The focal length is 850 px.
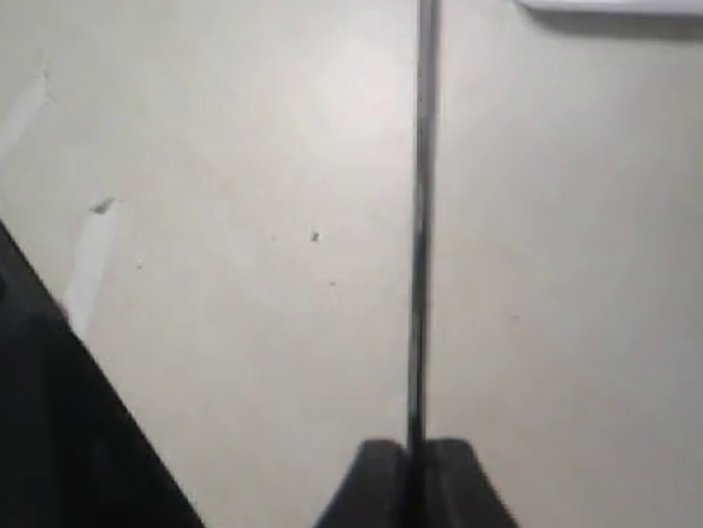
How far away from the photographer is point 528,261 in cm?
29.3

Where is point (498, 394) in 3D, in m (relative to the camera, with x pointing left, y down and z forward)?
(-0.050, 0.044, 0.283)

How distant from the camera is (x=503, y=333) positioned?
0.947 ft

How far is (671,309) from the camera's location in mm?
261

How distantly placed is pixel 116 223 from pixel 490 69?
19.4 cm

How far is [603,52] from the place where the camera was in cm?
30.2

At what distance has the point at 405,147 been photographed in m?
0.337

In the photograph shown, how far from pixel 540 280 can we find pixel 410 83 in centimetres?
10.6

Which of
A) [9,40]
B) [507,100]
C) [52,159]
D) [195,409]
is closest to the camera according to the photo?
[507,100]

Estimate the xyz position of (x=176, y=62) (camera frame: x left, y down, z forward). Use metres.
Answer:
(0.085, -0.099, 0.429)

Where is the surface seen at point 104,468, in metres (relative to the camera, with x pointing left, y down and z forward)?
(0.104, 0.087, 0.371)

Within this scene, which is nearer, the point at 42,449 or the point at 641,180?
the point at 641,180

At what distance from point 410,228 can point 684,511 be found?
14.0 centimetres

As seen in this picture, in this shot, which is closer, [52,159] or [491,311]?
[491,311]

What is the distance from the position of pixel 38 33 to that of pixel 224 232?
0.210 meters

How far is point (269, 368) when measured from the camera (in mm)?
338

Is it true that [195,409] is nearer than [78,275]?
Yes

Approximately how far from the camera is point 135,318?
0.387 meters

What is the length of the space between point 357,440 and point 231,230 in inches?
4.56

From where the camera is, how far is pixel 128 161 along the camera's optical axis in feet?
1.393

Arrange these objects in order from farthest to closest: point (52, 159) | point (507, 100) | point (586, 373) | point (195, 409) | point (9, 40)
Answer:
point (9, 40)
point (52, 159)
point (195, 409)
point (507, 100)
point (586, 373)

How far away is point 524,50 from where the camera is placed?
1.055ft

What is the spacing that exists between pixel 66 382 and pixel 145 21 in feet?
0.618
